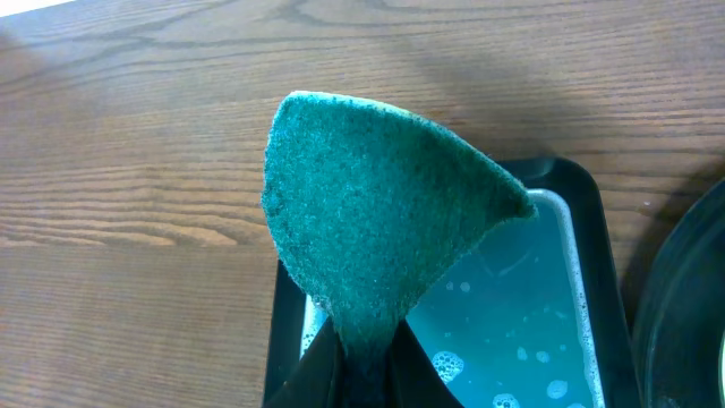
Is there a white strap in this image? no
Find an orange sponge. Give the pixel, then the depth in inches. This image doesn't seem to have an orange sponge in it.
Give a pixel on the green sponge, and its distance along the optical axis in inches. 374,215, 3.1 in
